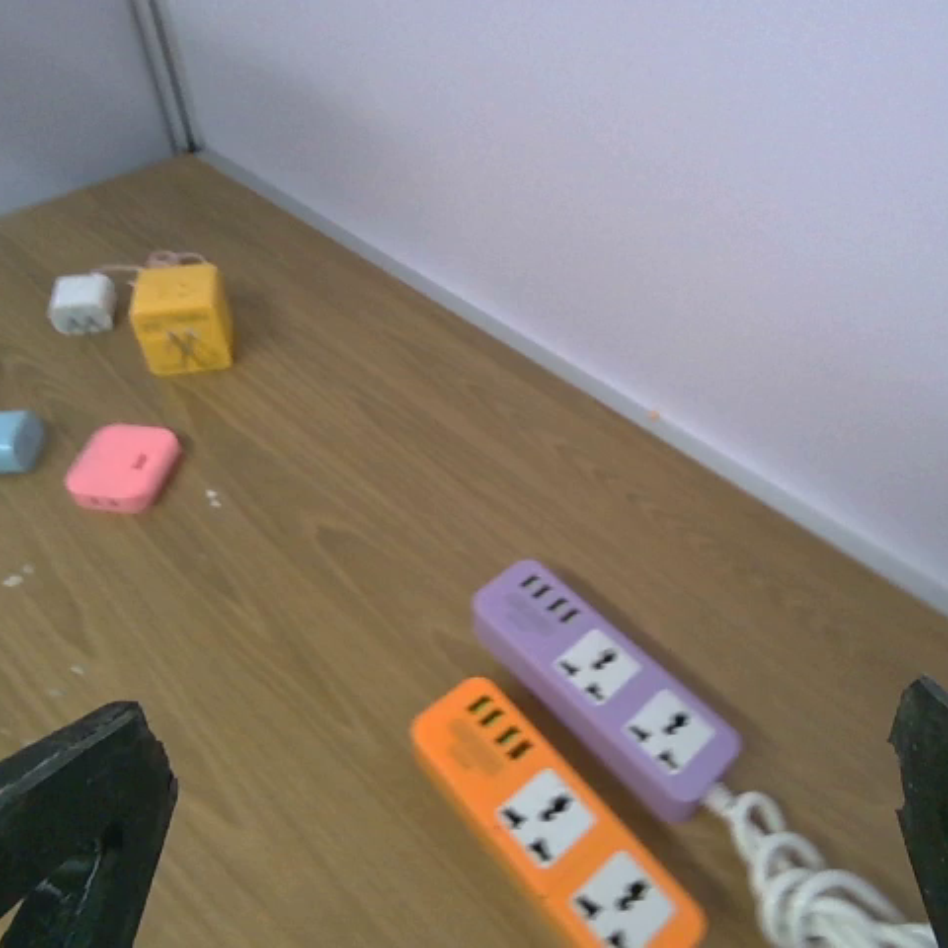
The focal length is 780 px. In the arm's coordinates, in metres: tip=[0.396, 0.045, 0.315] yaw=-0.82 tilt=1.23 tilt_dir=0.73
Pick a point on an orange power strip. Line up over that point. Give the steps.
Orange power strip: at (571, 854)
Spot straight below the gripper: below the picture
Gap right in the picture: about 0.033 m
Gap up in the picture: about 0.075 m
Picture right, in the arm's axes = (cos(yaw), sin(yaw)) = (cos(-0.82), sin(-0.82)) = (0.682, -0.731)
Picture up, in the arm's axes = (-sin(yaw), cos(yaw)) = (0.731, 0.682)
Move = gap right * picture right + gap up * picture up = 0.033 * (0.682, -0.731) + 0.075 * (0.731, 0.682) = (0.077, 0.027) m
Goal = tip + move = (0.396, 0.045) + (0.077, 0.027) = (0.473, 0.072) m
Distance to move = sqrt(0.077^2 + 0.027^2) = 0.082 m
Lined up before moving (within 0.02 m)? 0.082 >= 0.02, so no
